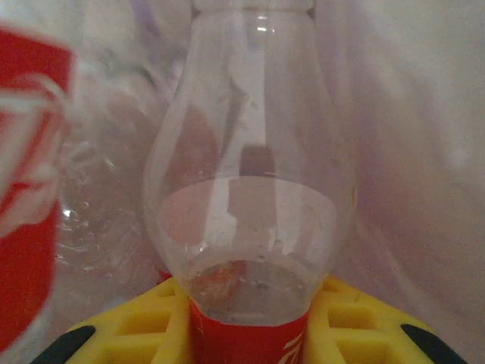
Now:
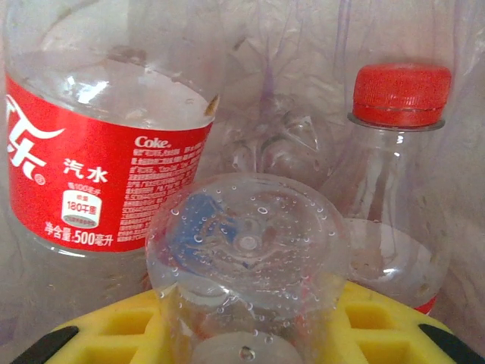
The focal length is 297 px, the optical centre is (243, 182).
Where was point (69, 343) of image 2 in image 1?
on the gripper
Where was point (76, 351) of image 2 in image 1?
on the gripper
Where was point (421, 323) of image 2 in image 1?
on the gripper
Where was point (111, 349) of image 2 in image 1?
on the gripper
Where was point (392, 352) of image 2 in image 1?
on the gripper
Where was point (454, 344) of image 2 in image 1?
on the gripper
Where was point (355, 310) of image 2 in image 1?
on the gripper
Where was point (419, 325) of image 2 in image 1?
on the gripper
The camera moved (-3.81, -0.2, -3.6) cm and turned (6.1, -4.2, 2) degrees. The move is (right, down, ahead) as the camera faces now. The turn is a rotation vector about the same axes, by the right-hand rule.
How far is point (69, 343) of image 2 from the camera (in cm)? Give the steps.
Same point in image 1: it moves with the camera, so can't triangulate
Depth by eye ~ 5.7 cm
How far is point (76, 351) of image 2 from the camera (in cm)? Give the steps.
Same point in image 1: it moves with the camera, so can't triangulate
Depth by eye ~ 5.6 cm
